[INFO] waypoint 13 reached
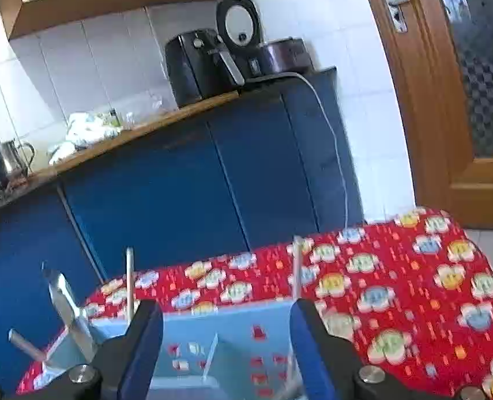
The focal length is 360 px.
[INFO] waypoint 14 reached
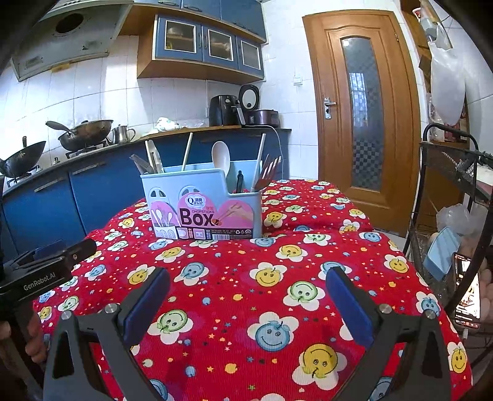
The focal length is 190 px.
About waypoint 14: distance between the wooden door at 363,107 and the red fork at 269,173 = 1.39 m.
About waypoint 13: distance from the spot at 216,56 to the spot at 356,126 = 0.70 m.
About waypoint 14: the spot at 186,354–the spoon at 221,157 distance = 0.27 m.
